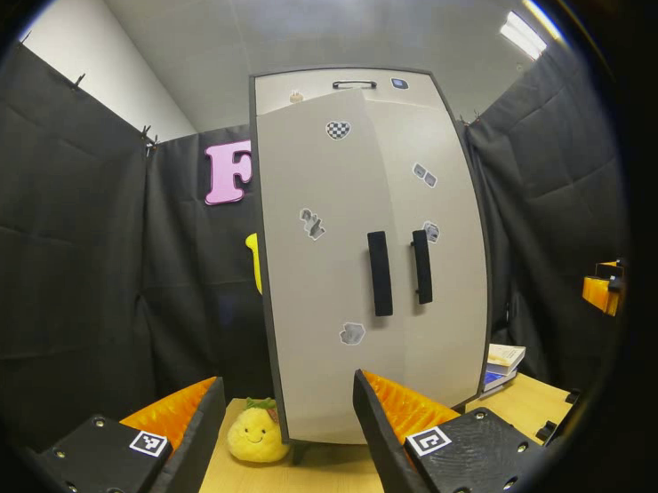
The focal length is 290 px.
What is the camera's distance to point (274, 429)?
584 mm

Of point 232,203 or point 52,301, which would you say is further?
point 232,203

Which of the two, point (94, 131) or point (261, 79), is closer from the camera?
point (261, 79)

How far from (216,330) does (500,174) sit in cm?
162.6

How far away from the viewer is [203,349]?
1168mm

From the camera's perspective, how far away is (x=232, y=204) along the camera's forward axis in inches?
49.40

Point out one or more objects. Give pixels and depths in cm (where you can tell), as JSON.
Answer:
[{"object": "shoe cabinet", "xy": [368, 257]}, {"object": "yellow plush toy", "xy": [256, 433], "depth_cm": 56.2}]

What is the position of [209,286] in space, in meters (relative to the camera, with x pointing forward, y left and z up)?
(1.202, 0.542, -0.212)

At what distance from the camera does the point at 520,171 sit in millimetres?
1153

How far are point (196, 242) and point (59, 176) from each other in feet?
2.383

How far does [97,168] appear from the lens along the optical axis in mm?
890

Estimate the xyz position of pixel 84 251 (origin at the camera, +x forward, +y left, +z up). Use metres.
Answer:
(0.804, 0.942, -0.031)

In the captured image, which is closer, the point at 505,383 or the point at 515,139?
the point at 505,383

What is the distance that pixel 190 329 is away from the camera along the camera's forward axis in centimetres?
116.7

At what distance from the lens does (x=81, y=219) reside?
0.795 metres

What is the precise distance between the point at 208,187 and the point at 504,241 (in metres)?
1.470

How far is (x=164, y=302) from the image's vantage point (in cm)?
115.7

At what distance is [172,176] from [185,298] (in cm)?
70.4
